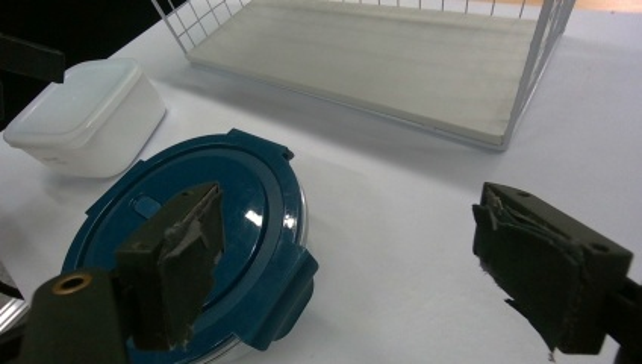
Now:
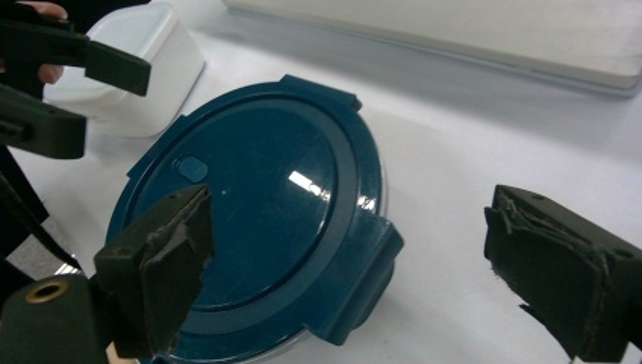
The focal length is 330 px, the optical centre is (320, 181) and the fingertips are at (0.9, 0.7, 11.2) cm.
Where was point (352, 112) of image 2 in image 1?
[283, 162]
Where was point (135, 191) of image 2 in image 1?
[93, 227]
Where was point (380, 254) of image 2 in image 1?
[297, 275]
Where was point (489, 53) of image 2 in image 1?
[403, 114]
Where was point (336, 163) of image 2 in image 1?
[268, 202]
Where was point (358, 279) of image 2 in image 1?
[278, 295]
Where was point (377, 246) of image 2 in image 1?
[294, 268]
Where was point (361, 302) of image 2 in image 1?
[282, 315]
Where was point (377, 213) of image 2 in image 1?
[296, 242]
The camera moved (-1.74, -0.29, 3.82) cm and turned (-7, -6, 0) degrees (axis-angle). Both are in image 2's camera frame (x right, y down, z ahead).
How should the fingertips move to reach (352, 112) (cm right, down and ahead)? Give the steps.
In image 1: (283, 162)
Lens distortion: small
With the camera's turn undone = (283, 162) rotated by (7, 6, 0) degrees = (317, 121)
Parallax in x = 317 - 352 = -35 px
Pixels from centre = 317 - 320 = -3 px
Depth = (focal length * move right - pixels from centre * move ahead) / parallax = (330 * (-1.74) - (-3) * 3.82) / (-35) = (-574.2 - (-11.46)) / (-35) = -562.74 / (-35) = 16.1 cm
Right of the camera = (x - centre x) * depth / focal length = (352 - 320) * 16.1 / 330 = 1.6 cm
Down from the camera = (y - centre y) * depth / focal length = (112 - 181) * 16.1 / 330 = -3.4 cm
Offset = (right, down, depth) - fingertips = (1.6, -3.4, 16.1) - (0.9, 0.7, 11.2) = (0.7, -4.1, 4.9) cm
Between the fingers? no
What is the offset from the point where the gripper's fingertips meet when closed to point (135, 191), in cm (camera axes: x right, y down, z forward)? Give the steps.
In image 1: (93, 227)
Lens distortion: small
With the camera's turn undone = (93, 227) rotated by (7, 6, 0) degrees = (142, 185)
Parallax in x = 142 - 135 = 7 px, too small to triangulate
Estimated depth ≈ 17.8 cm
Right of the camera = (x - centre x) * depth / focal length = (135 - 320) * 17.8 / 330 = -10.0 cm
Down from the camera = (y - centre y) * depth / focal length = (191 - 181) * 17.8 / 330 = 0.5 cm
Offset = (right, down, depth) - fingertips = (-10.0, 0.5, 17.8) - (0.9, 0.7, 11.2) = (-10.9, -0.2, 6.6) cm
Between the fingers? no
